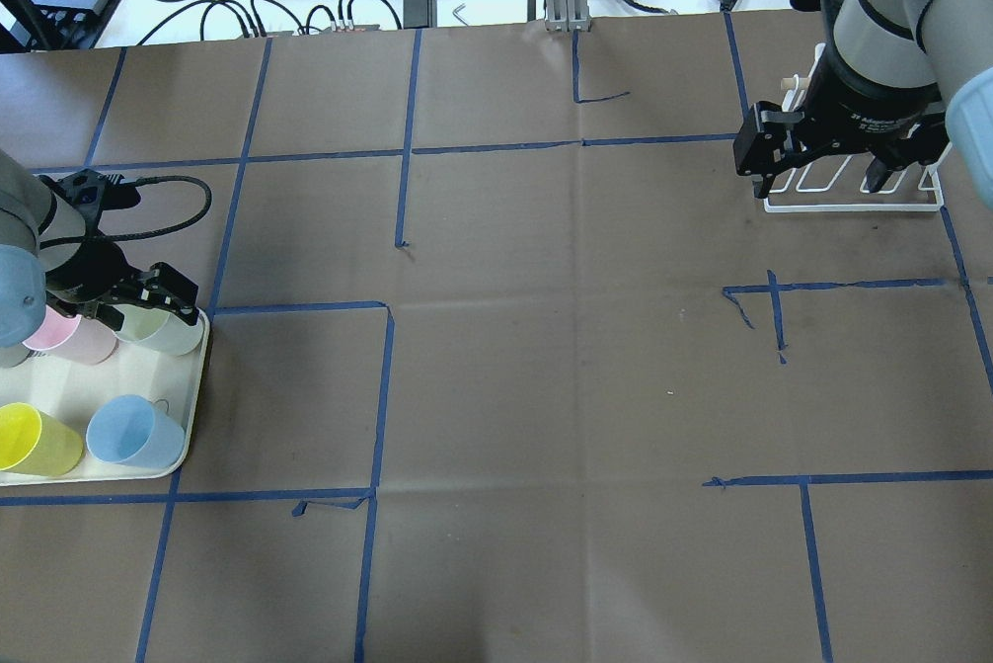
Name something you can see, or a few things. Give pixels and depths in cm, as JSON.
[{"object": "aluminium frame post", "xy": [567, 9], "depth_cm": 103.2}]
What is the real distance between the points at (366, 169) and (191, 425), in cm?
40.9
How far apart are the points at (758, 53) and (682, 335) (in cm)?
47.4
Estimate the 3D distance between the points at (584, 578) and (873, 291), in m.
0.494
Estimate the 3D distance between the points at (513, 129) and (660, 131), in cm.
21.1
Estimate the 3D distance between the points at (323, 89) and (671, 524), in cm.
80.4
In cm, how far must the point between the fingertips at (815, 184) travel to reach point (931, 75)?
18.6
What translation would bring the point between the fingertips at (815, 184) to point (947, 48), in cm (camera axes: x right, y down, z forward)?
-4.5, -0.9, -28.0
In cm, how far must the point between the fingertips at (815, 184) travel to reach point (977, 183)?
29.2
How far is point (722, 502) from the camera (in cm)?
77.0
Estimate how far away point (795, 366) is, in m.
0.831
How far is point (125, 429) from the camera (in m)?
0.804
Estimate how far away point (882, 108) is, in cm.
42.1
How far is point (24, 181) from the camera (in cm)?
58.7
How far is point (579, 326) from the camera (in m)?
0.867
